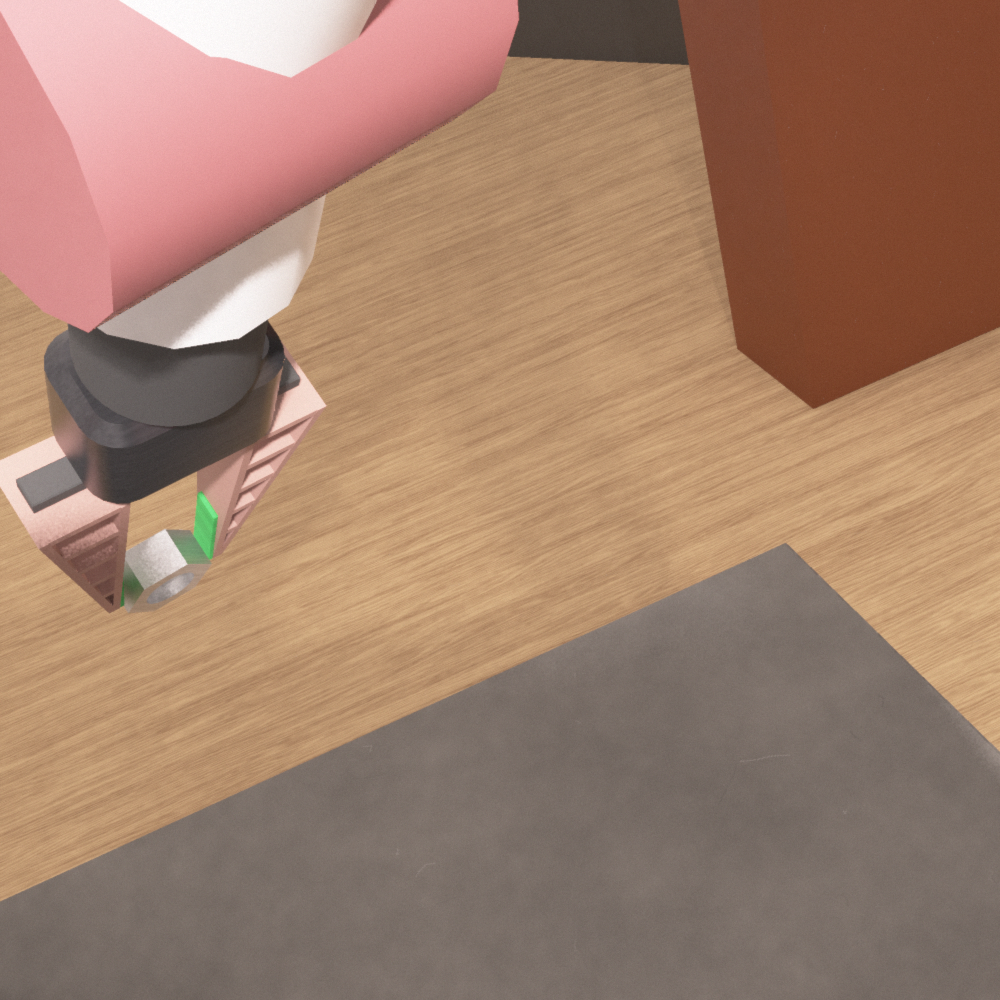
Compare the depth of the nut at (162, 569) and pixel (459, 617). Which is farther?
pixel (459, 617)
Compare the depth of pixel (142, 532) and pixel (196, 182). Which is farther?
pixel (142, 532)
Compare the depth of pixel (237, 252) and pixel (23, 515). Which is farther?
pixel (23, 515)
